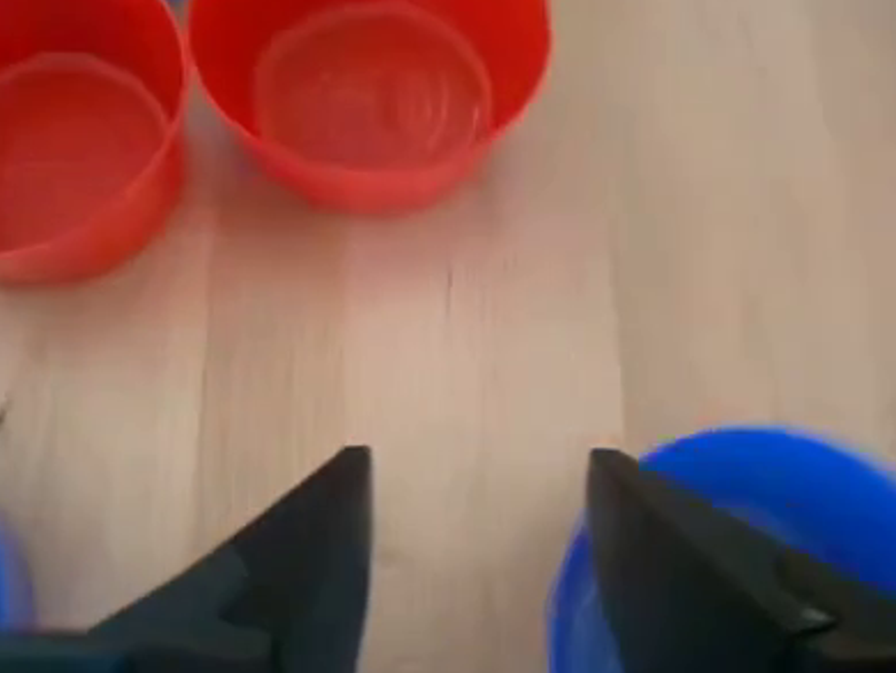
### tcp to the blue bowl at [802, 488] along the approach axis, how far
(Unit: mm)
98

### Where is the blue bowl at [802, 488] left-right relative to the gripper fingers, and how far (mm)? Positive means right.
104

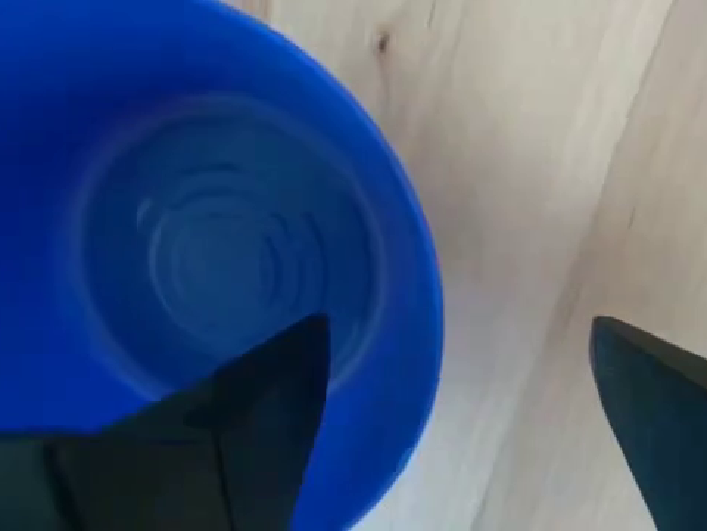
### tcp to the blue bowl at [186, 208] along the approach axis, how far
(Unit: mm)
55

### Where is the blue bowl at [186, 208] left-right relative to the gripper fingers, and how far (mm)? Use signs: + is right.
-86

